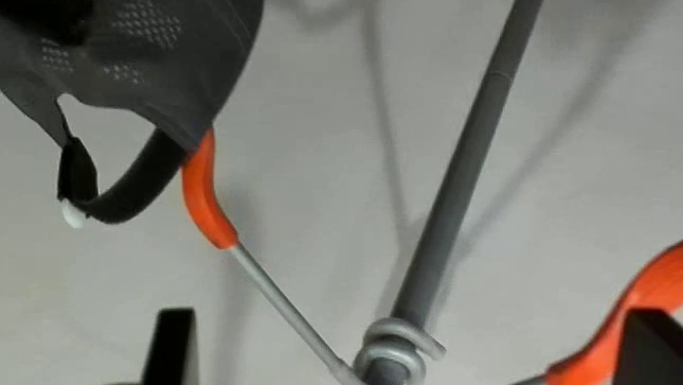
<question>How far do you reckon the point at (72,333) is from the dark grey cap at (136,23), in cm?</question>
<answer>47.2 centimetres</answer>
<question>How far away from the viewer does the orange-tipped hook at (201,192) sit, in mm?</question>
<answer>382 millimetres</answer>
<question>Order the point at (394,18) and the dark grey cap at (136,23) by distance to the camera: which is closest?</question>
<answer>The dark grey cap at (136,23)</answer>
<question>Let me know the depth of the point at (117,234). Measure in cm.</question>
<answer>79.1 centimetres</answer>
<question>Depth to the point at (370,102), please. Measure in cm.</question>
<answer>96.1 centimetres</answer>
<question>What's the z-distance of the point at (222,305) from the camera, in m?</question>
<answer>0.747 metres</answer>
